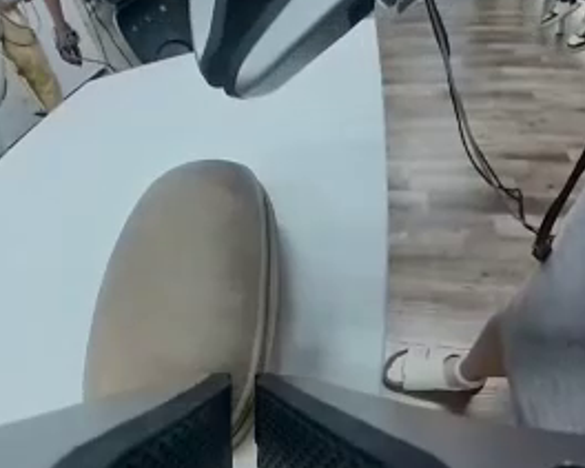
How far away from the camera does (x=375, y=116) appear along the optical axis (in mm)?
263

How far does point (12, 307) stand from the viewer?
203mm

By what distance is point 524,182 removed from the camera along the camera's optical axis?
1244 mm

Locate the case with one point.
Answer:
[187,291]

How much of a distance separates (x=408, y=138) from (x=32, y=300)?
5.397ft

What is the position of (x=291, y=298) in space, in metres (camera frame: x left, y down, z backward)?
(0.000, 0.033, -0.174)

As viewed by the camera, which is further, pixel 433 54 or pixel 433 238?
pixel 433 54

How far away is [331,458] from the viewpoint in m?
0.07

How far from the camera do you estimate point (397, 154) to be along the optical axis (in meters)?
1.52

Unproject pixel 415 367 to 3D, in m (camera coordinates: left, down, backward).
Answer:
(-0.349, 0.372, -0.908)

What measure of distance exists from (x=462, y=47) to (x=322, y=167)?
7.968 feet

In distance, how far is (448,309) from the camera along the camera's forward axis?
1.04 meters

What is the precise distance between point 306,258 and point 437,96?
6.267 ft

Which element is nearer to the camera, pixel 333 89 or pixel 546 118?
pixel 333 89

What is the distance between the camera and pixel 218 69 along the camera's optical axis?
13.8 centimetres

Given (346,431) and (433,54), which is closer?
(346,431)

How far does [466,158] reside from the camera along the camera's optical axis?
1415 millimetres

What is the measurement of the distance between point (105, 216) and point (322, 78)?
0.25 meters
